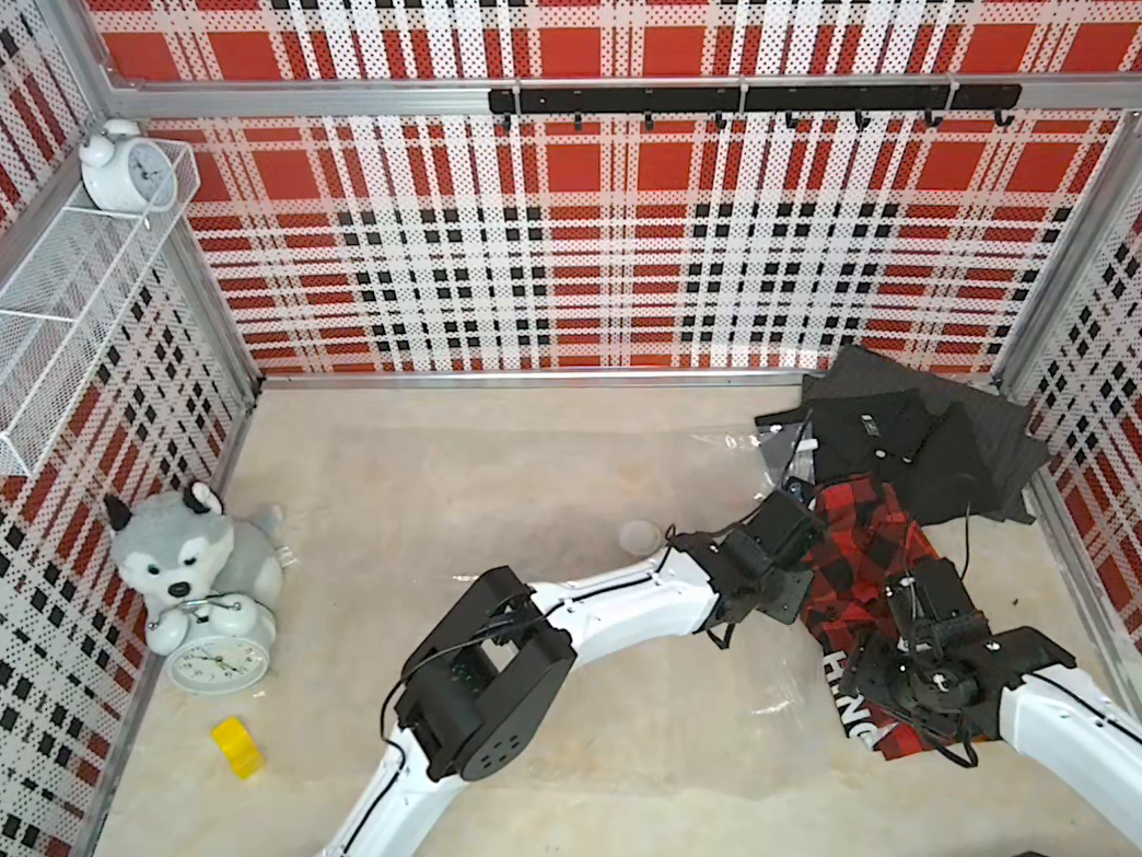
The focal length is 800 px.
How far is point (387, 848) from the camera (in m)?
0.60
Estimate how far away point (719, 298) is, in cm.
120.1
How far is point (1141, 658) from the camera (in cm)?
98.7
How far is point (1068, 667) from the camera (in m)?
0.58
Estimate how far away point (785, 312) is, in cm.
122.0
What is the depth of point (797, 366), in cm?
128.0
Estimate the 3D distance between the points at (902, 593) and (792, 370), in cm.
62.9
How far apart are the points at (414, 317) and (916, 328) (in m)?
0.77
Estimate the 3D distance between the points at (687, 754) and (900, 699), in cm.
24.2
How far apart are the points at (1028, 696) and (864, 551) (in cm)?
44.9
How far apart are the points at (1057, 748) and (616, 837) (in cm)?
44.9
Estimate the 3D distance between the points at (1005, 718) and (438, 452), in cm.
79.8
